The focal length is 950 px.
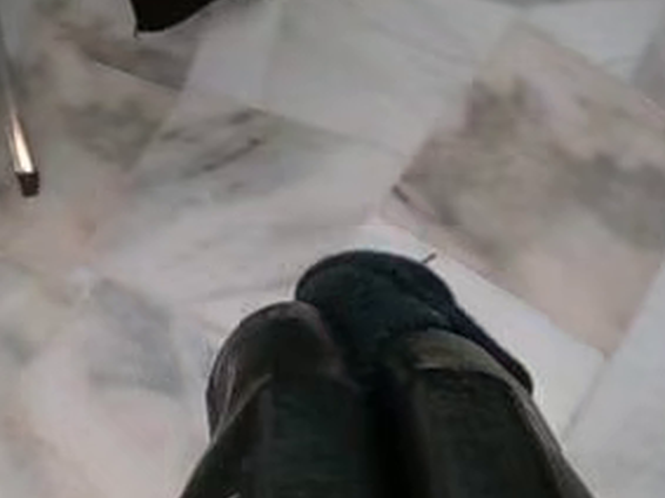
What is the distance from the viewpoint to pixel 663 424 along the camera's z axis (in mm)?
894

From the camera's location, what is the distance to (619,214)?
1.027 m

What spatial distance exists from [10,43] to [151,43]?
0.215 metres

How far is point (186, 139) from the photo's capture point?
116.4 cm

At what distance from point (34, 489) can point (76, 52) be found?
63.5 cm

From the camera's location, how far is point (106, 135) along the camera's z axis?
1.187 m

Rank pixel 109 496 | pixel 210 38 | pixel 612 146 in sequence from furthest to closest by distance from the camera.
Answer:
pixel 210 38 > pixel 612 146 > pixel 109 496

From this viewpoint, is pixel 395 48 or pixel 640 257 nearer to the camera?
pixel 640 257

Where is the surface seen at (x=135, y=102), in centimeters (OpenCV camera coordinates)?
(-25.7, -19.0, 121.4)

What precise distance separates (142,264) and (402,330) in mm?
999

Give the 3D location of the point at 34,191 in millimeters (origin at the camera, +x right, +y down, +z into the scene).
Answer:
(-369, -71, 1141)

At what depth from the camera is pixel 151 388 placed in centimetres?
96.8

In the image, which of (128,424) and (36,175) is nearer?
(128,424)

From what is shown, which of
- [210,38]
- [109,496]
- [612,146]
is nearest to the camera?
[109,496]

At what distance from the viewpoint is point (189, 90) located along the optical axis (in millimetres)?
1212

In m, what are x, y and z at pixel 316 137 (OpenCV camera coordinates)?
(-0.022, -0.132, 1.140)

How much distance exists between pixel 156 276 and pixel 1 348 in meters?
0.191

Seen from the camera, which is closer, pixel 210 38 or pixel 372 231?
pixel 372 231

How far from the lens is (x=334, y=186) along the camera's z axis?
3.581 feet

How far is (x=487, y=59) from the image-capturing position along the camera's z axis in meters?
1.177

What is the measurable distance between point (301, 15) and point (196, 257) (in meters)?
0.398

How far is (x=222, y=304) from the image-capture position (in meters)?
1.017
